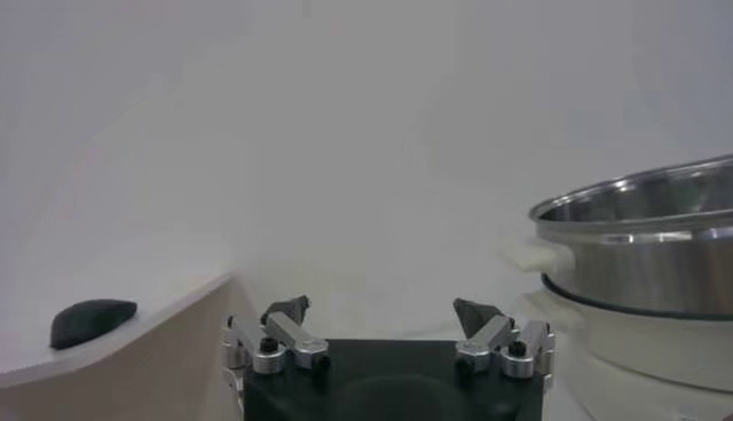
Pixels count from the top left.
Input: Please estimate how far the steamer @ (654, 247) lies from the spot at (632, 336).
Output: 80mm
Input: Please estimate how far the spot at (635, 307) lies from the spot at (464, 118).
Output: 404mm
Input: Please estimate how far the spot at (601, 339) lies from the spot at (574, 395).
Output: 144mm
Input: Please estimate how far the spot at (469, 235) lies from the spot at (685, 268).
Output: 402mm
